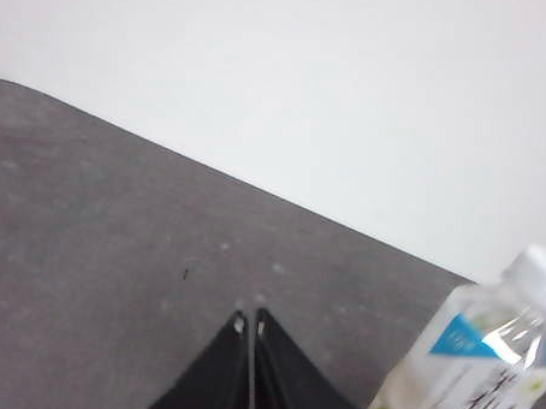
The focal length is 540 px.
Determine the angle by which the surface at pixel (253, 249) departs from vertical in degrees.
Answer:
~90 degrees.
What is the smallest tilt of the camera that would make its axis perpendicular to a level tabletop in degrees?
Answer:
~68 degrees.
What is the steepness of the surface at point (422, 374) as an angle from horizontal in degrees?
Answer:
~90 degrees.
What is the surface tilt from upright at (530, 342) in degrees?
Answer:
~49 degrees.
